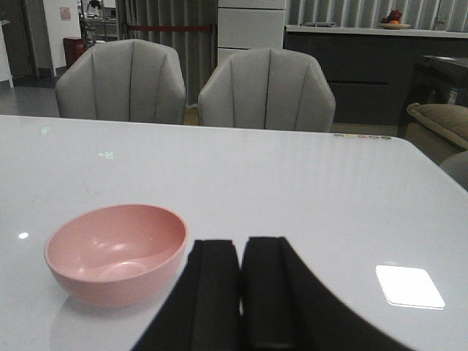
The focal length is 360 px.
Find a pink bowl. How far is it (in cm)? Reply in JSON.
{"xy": [114, 255], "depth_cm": 40.1}
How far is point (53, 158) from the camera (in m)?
0.714
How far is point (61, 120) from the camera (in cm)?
96.6
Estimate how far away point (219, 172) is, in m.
0.664
